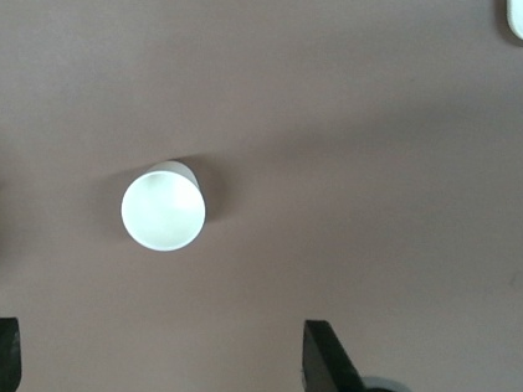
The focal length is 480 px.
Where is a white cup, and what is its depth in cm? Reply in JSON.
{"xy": [164, 211], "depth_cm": 45.1}
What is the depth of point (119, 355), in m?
0.58
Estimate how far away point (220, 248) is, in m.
0.54
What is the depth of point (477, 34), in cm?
47.3
